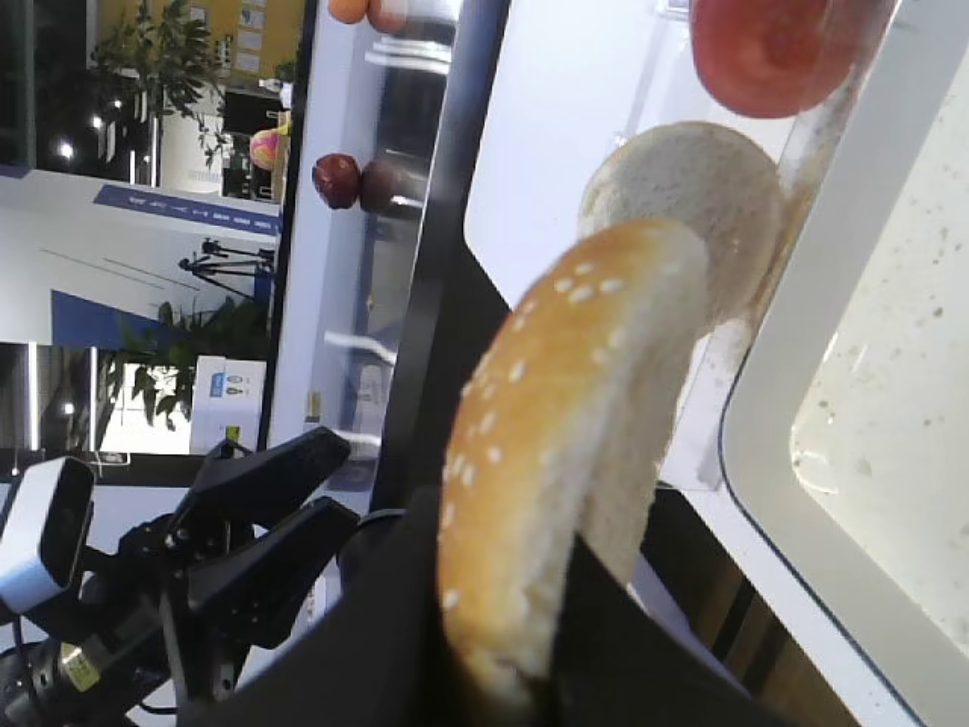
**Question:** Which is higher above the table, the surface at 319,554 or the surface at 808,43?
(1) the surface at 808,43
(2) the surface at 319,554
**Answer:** (2)

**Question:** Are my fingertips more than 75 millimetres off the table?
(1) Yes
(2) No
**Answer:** (1)

